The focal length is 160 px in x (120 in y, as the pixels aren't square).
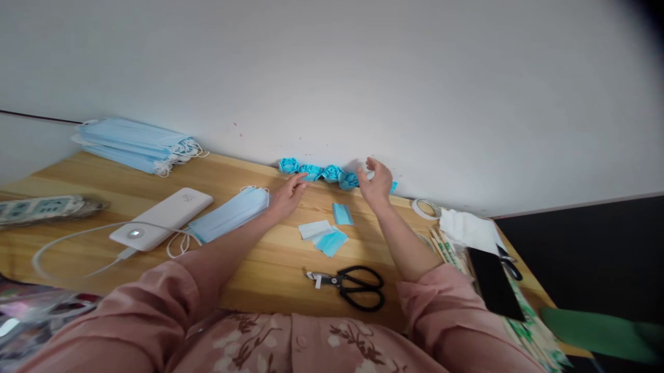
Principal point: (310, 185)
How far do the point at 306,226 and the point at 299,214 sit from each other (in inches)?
1.64

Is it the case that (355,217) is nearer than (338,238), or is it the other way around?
(338,238)

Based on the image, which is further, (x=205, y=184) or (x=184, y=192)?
(x=205, y=184)

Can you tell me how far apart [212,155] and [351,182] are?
1.318 ft

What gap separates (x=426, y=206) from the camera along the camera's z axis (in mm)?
527

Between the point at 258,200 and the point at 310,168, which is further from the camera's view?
the point at 310,168

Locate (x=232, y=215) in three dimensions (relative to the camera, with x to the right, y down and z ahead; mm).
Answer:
(-163, 84, 342)

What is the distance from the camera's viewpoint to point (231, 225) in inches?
12.87

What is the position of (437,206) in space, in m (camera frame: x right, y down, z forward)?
(0.409, 0.090, 0.521)

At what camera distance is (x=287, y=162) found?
17.52 inches

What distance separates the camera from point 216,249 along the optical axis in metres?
0.250

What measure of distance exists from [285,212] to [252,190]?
13.1 cm

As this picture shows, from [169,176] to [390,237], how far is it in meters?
0.511

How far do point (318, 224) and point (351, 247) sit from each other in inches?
3.77

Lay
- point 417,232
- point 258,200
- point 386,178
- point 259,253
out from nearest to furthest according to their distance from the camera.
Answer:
point 259,253, point 386,178, point 258,200, point 417,232

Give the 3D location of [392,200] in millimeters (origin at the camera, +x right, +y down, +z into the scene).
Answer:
(255, 60, 502)

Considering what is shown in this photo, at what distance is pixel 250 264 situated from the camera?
0.297 m

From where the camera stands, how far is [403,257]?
0.294 m

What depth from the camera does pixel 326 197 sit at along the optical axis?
449 millimetres

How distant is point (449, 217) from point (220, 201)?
2.131ft

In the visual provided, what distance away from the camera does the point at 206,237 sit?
30.3 cm

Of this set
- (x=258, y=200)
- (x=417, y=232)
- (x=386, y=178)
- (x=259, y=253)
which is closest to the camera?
(x=259, y=253)

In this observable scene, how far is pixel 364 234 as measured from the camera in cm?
43.9
